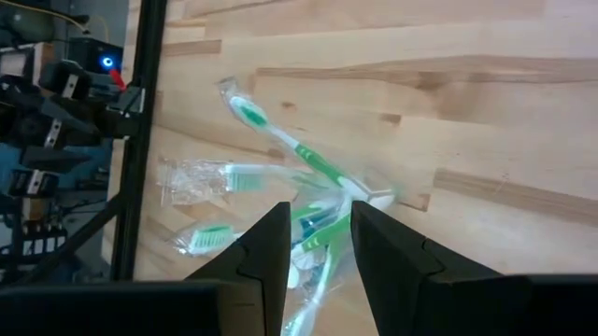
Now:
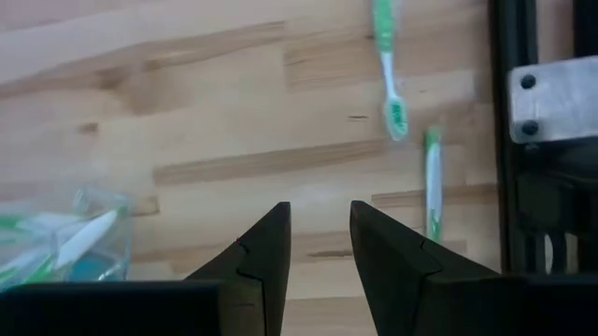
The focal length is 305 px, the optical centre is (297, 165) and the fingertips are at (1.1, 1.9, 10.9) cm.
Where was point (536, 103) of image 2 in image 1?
out of view
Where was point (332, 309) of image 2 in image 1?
out of view
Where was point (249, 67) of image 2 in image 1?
out of view
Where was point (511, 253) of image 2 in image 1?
out of view
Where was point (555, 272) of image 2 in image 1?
out of view
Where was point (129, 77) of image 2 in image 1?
[448, 84]
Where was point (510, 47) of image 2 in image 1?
out of view
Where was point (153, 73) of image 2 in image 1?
[476, 84]
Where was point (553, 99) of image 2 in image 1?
out of view
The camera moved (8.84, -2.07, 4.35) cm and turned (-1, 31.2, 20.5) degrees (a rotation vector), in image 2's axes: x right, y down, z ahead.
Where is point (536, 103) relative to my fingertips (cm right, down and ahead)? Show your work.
Match in image 1: out of view, so can't triangulate
Estimated depth ≈ 19.5 cm
Right of the camera ≈ 15.6 cm
Down from the camera ≈ -4.0 cm
Offset = (right, down, depth) - fingertips = (15.6, -4.0, 19.5) - (1.1, 1.9, 10.9) = (14.5, -5.9, 8.6) cm
Between the fingers? no
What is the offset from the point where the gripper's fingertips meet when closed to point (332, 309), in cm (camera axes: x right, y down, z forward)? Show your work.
Match in image 1: out of view, so can't triangulate
Estimated depth ≈ 26.3 cm
Right of the camera = (x - centre x) * depth / focal length = (332 - 297) * 26.3 / 305 = 3.0 cm
Down from the camera = (y - centre y) * depth / focal length = (309 - 165) * 26.3 / 305 = 12.4 cm
Offset = (right, down, depth) - fingertips = (3.0, 12.4, 26.3) - (1.1, 1.9, 10.9) = (1.9, 10.5, 15.4) cm
Between the fingers? no
